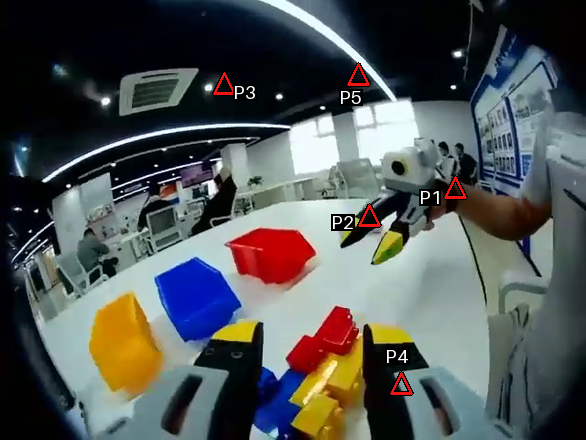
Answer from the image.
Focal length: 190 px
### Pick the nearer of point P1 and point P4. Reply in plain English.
Point P4, by the look of it.

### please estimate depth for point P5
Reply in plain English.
It's roughly 235.7 cm from the lens.

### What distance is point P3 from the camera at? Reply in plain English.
200.1 cm from the camera.

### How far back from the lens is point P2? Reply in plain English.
Close to 27.5 cm.

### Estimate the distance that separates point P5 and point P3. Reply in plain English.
roughly 214.3 cm

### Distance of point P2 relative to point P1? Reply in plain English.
Around 17.9 cm, point to point.

